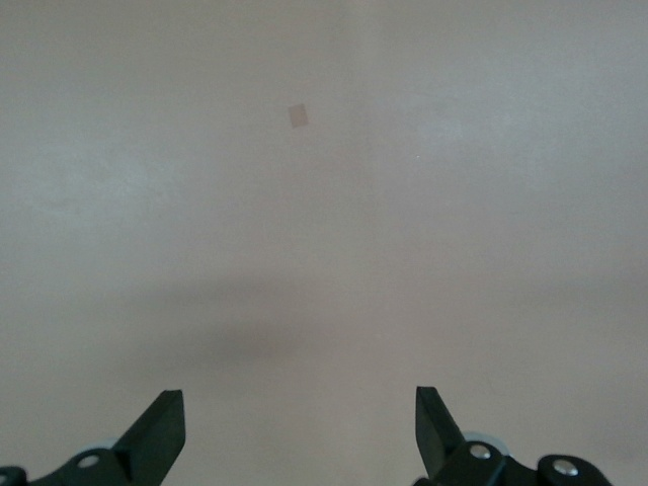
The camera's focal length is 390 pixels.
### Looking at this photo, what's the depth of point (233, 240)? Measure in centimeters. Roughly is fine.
57 centimeters

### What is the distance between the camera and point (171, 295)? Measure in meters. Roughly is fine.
0.59 meters

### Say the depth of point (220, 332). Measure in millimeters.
592 millimeters

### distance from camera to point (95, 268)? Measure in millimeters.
583 millimeters

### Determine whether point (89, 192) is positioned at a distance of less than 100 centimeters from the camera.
Yep

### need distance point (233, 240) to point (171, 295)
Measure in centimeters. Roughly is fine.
13 centimeters

